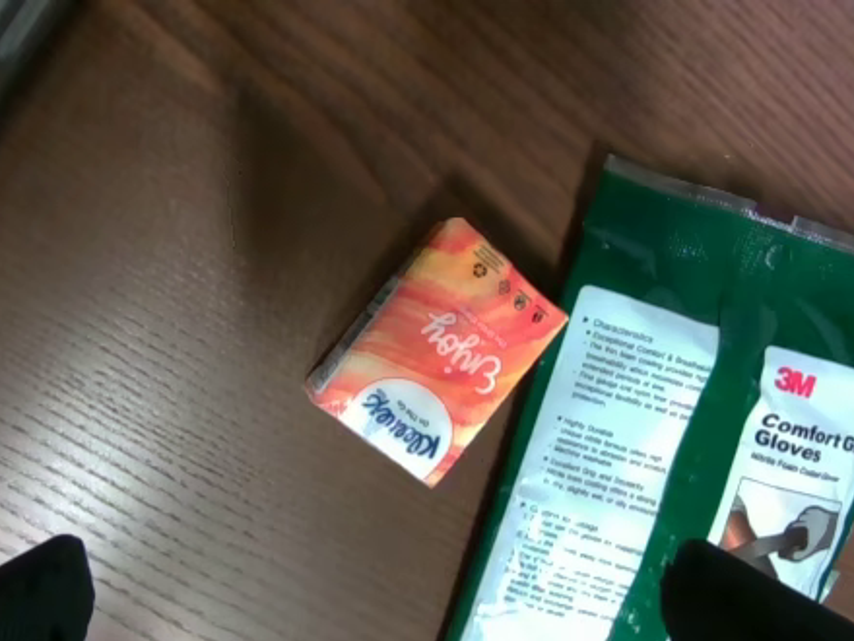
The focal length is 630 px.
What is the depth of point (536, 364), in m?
0.225
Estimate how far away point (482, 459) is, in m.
0.242
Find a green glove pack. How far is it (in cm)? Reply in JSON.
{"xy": [678, 484], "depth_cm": 22.1}
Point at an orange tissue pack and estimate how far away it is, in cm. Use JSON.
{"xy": [437, 350], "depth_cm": 20.2}
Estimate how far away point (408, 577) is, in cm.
24.5
